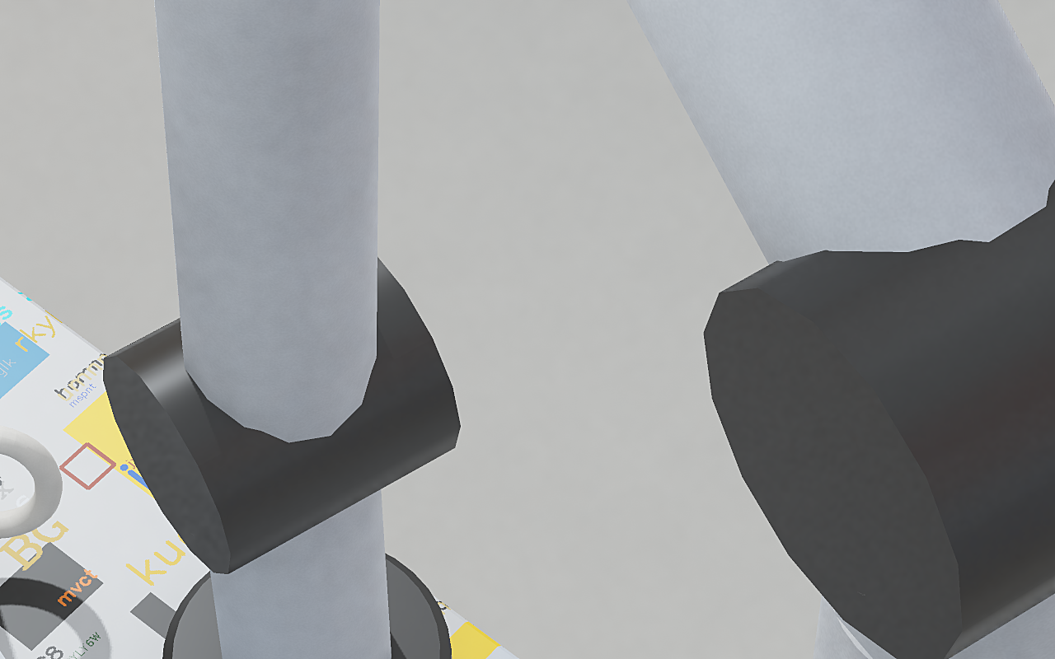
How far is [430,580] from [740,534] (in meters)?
0.200

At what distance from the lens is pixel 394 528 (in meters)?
2.215

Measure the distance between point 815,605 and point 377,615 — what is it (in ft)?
3.385

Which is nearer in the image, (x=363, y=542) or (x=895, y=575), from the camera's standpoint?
(x=895, y=575)

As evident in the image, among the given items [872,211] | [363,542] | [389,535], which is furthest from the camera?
[389,535]

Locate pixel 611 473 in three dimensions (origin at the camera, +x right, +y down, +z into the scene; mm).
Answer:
(54, 93, 2240)

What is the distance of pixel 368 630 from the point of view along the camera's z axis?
1177mm

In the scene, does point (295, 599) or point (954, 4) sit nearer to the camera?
point (954, 4)

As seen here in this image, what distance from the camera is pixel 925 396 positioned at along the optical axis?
1.962ft

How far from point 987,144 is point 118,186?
179.5 cm

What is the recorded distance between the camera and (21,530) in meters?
1.263

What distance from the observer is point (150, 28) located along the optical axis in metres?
2.457

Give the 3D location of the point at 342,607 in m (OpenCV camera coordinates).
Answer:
(-0.061, 0.092, 1.150)

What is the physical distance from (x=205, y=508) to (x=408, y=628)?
18.3 cm

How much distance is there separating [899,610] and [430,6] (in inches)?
73.34

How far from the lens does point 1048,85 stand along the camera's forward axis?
2.427 meters

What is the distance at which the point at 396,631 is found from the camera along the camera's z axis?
1229 mm

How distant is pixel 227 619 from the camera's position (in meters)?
1.171

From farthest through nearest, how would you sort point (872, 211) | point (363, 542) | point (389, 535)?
point (389, 535), point (363, 542), point (872, 211)

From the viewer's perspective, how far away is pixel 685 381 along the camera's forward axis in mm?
2281

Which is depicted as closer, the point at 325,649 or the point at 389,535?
the point at 325,649

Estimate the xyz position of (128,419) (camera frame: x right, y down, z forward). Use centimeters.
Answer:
(-12.6, 2.9, 109.6)

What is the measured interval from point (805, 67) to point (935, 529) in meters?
0.085
